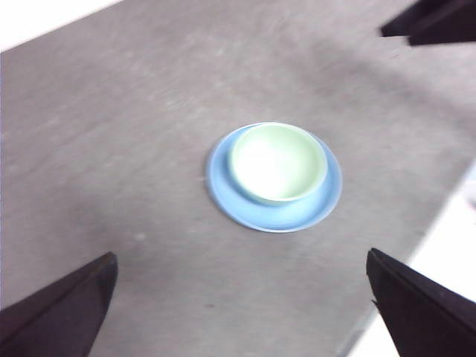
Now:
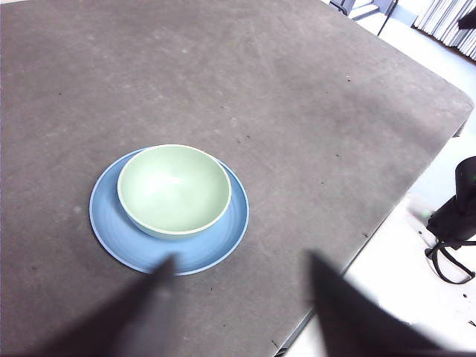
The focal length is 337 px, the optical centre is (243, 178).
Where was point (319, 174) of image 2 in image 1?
[369, 171]
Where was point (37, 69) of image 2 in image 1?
[87, 98]
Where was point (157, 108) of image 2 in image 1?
[200, 121]
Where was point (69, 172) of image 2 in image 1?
[131, 199]
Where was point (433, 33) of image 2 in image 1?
out of view
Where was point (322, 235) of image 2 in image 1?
[377, 238]
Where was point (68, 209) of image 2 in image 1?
[135, 236]
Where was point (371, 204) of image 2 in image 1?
[428, 199]
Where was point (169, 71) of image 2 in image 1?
[208, 78]
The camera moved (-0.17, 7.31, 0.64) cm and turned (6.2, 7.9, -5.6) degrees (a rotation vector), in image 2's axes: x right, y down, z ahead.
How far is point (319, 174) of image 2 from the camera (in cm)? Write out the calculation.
Match in image 1: (369, 171)
Lens distortion: small
Corrected for the turn = (369, 171) rotated by (-6.2, -7.9, 5.6) degrees = (317, 217)
Disparity in y = 217 − 174 = 43 px
Pixels from centre = 217 − 178 = 39 px
Depth = (focal length × move down − pixels from centre × move ahead) ÷ disparity = (337 × 7.31 − 39 × 0.64) ÷ 43 = (2463.47 − 24.96) ÷ 43 = 2438.51 ÷ 43 = 56.7 cm
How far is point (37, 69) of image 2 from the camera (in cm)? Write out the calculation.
Match in image 1: (87, 98)
Lens distortion: small
Corrected for the turn = (87, 98) rotated by (-6.2, -7.9, 5.6) degrees = (38, 113)
Disparity in y = 113 − 69 = 44 px
Pixels from centre = 113 − 178 = -65 px
Depth = (focal length × move down − pixels from centre × move ahead) ÷ disparity = (337 × 7.31 − (-65) × 0.64) ÷ 44 = (2463.47 − (-41.6)) ÷ 44 = 2505.07 ÷ 44 = 56.9 cm
